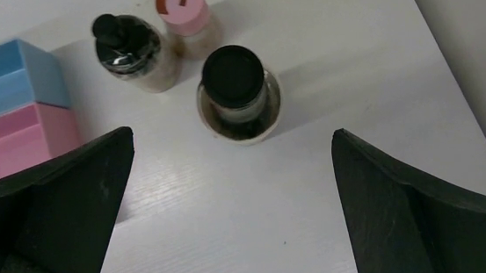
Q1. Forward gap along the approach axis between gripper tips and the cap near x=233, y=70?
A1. roughly 33 mm

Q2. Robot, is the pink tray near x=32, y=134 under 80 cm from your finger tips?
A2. yep

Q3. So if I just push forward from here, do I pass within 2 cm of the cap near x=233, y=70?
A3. yep

